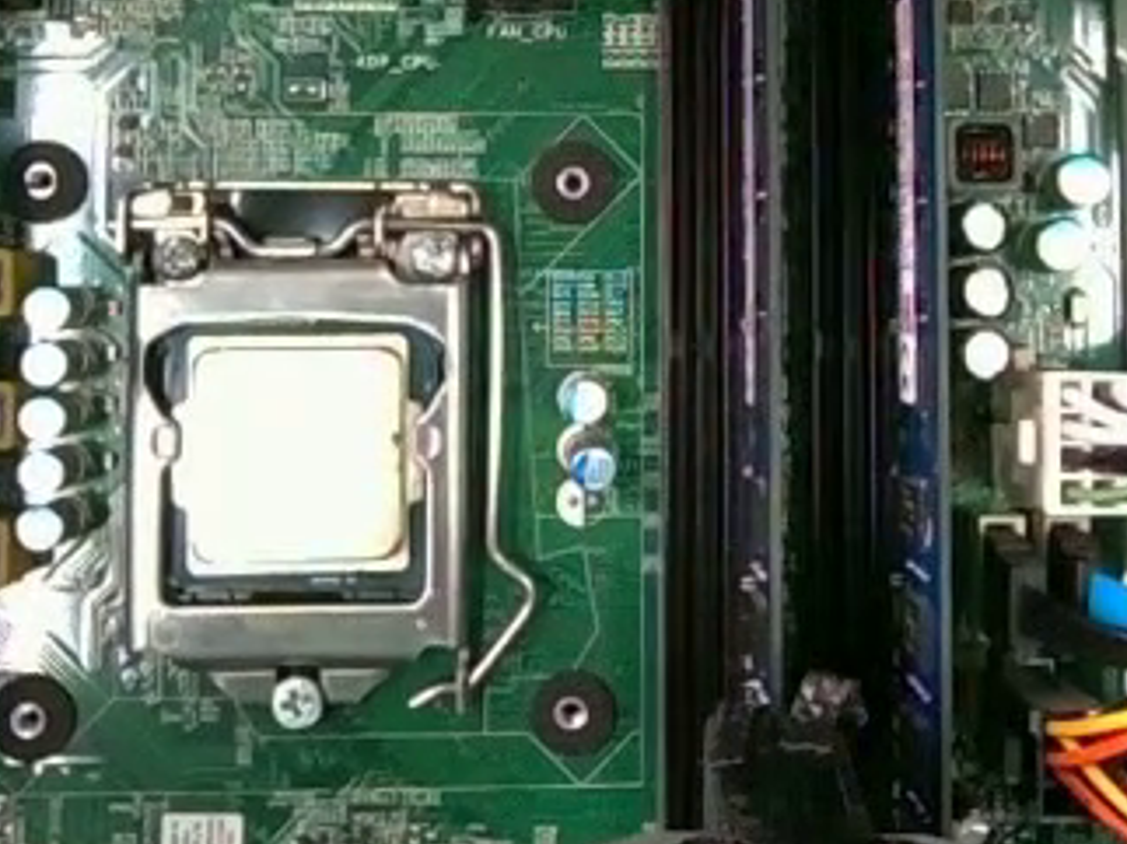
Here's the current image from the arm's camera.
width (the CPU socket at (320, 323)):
2.0 inches
